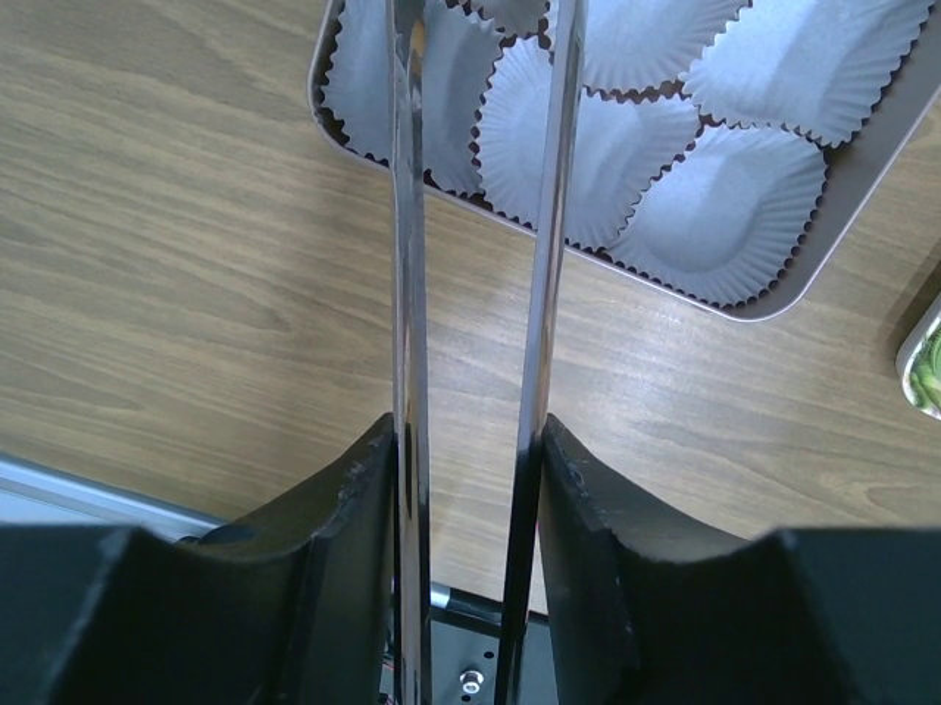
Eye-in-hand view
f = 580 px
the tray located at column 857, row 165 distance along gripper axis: 3.8 inches
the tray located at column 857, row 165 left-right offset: Right by 5.3 inches
